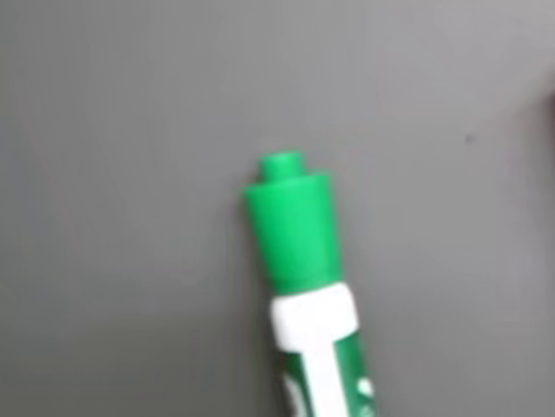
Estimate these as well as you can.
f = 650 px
camera-to-surface at x=290, y=85 distance: 15 cm.
range to the green marker @ x=320, y=374: 14 cm.
camera-to-surface at x=488, y=309 distance: 15 cm.
depth reading for the surface at x=546, y=402: 15 cm.
the surface at x=462, y=270 distance from viewpoint: 15 cm.
